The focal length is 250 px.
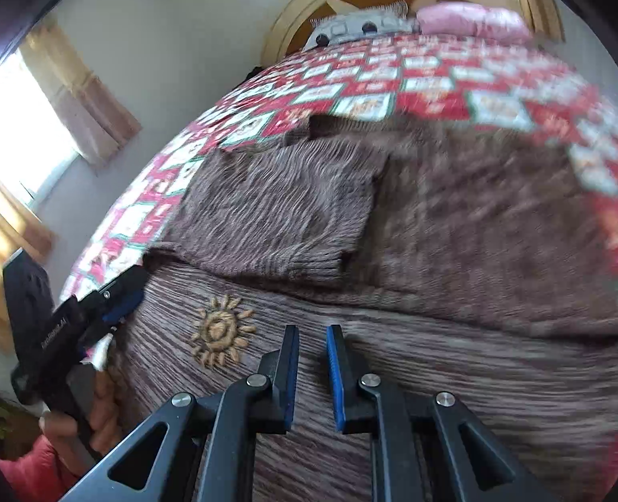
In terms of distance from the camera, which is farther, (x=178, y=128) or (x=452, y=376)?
(x=178, y=128)

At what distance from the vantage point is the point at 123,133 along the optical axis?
1.010 meters

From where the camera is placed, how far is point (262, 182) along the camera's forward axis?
0.231 metres

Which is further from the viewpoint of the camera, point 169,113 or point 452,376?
point 169,113

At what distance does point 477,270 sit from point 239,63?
6.850ft

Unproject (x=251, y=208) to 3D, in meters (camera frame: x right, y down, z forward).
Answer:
(-0.052, -0.039, 0.215)

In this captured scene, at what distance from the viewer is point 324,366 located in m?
0.114

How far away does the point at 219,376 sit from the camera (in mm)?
132

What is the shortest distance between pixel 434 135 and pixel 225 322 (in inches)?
9.14

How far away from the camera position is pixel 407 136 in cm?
20.5

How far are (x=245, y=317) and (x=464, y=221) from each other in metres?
0.150

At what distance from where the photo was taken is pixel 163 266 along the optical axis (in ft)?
0.756

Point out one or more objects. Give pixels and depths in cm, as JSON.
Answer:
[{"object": "sweater", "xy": [488, 241], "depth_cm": 11.1}]

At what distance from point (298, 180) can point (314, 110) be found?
0.194 metres

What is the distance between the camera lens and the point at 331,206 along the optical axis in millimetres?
169

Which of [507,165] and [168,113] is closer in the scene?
[507,165]

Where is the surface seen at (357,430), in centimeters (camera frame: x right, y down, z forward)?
(1.5, 5.3, 5.8)

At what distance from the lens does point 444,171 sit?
0.504ft
